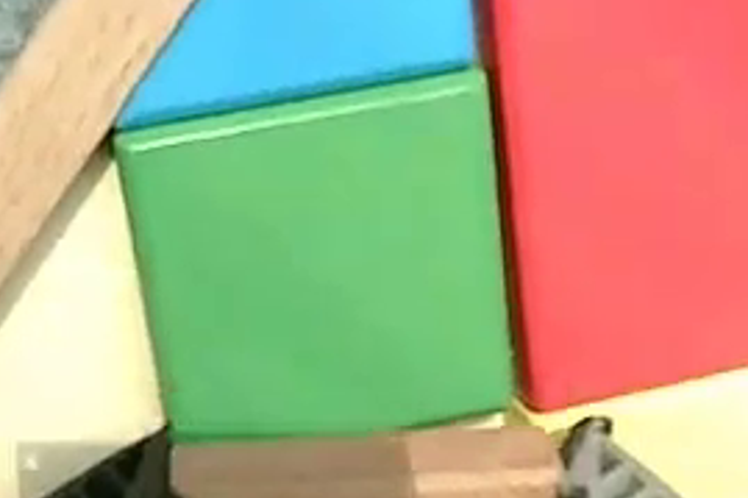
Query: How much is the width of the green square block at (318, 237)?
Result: 3.5 cm
